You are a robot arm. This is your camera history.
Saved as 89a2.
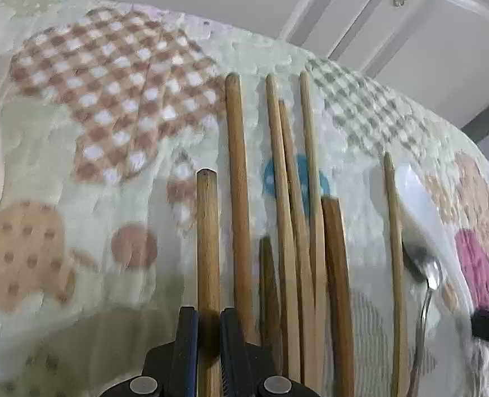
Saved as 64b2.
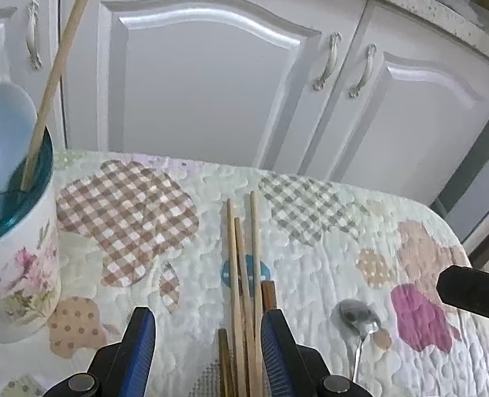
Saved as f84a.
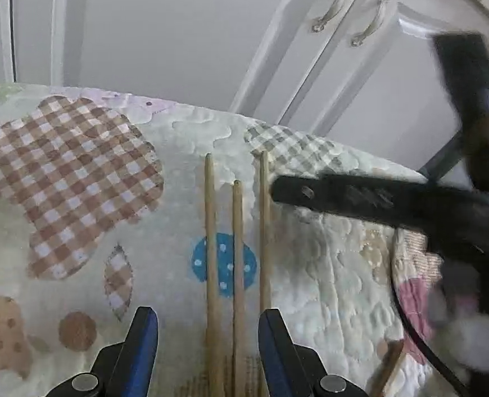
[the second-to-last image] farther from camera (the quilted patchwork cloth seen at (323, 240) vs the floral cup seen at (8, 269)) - The quilted patchwork cloth.
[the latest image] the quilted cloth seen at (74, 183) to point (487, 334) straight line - 24.3 centimeters.
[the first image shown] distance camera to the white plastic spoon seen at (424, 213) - 23.1 centimeters.
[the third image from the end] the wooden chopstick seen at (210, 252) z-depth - 14.6 centimeters.
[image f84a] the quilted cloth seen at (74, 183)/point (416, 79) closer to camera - The quilted cloth seen at (74, 183).
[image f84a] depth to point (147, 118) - 25.3 centimeters.
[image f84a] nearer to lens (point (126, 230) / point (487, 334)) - Point (487, 334).
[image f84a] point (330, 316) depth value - 21.6 centimeters.
